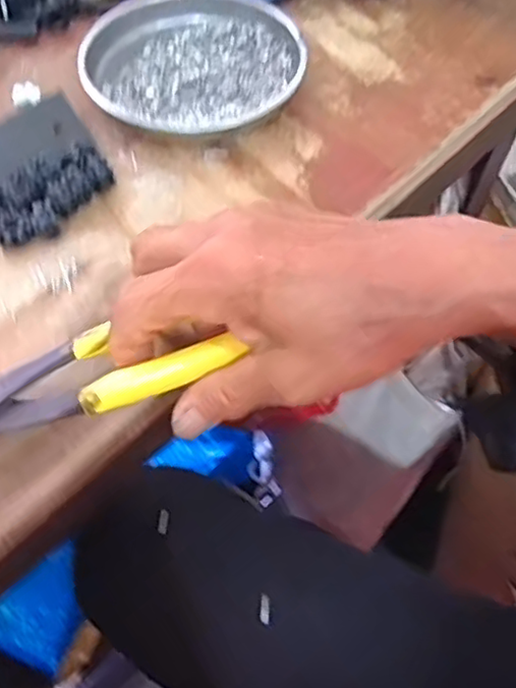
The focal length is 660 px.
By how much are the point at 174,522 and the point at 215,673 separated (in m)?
0.088

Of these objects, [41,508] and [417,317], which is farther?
[41,508]

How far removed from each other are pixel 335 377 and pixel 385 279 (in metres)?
0.036

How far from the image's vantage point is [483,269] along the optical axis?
0.218m

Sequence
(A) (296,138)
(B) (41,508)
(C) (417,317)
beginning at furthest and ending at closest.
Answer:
(A) (296,138), (B) (41,508), (C) (417,317)

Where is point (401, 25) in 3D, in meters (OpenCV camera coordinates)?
(0.095, -0.211, 0.430)

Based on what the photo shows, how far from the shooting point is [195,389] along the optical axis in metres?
0.249

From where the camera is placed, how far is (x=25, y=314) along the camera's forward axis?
0.305 meters

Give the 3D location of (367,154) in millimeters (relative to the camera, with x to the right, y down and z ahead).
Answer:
(61, -106, 366)

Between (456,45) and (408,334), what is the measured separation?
29.0 centimetres

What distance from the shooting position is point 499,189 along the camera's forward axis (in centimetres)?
53.7

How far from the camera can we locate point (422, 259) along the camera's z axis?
0.717 ft

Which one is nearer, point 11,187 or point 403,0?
point 11,187

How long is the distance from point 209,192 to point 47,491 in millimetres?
172

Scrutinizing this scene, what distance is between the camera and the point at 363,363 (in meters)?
0.217

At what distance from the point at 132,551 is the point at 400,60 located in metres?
0.338

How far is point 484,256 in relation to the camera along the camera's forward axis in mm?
221

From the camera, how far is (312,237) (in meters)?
0.222

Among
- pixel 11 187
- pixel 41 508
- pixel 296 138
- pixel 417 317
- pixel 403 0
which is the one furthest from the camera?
pixel 403 0

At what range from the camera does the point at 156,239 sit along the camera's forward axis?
0.250m

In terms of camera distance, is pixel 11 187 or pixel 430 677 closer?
pixel 11 187

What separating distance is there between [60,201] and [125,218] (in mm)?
35

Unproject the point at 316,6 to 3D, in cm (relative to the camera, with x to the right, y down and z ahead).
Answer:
(4.0, -23.0, 43.9)
